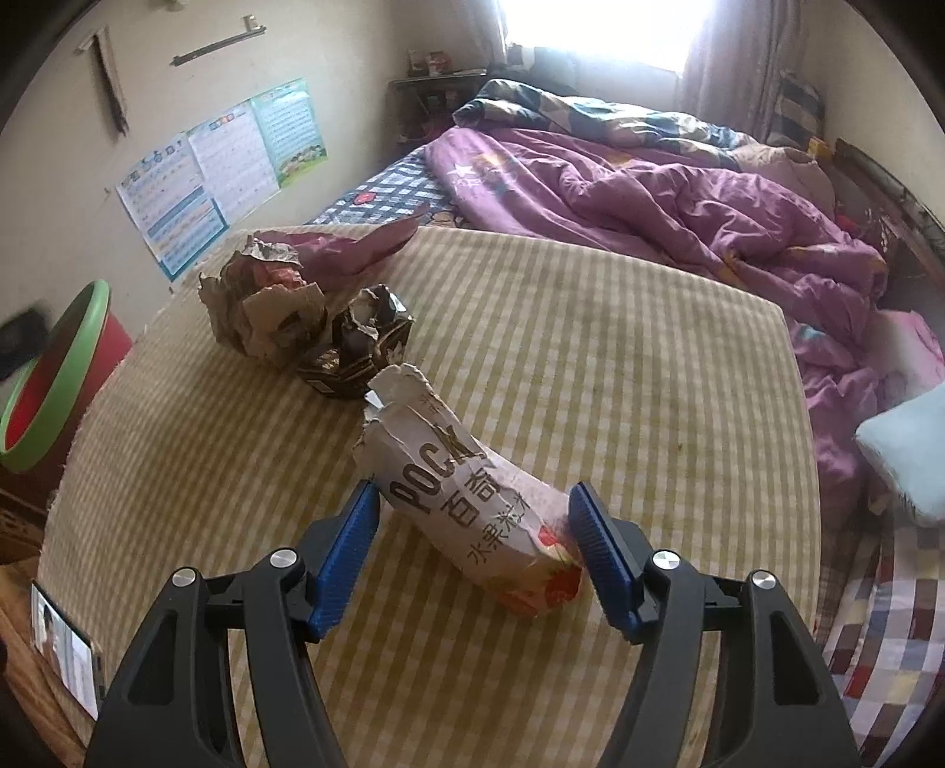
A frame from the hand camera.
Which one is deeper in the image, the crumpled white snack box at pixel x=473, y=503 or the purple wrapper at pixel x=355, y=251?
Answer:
the purple wrapper
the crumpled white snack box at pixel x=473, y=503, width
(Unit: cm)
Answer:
3.6 cm
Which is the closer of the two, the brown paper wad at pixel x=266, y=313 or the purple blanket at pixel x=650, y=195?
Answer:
the brown paper wad
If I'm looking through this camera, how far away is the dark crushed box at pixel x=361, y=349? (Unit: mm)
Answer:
153 mm
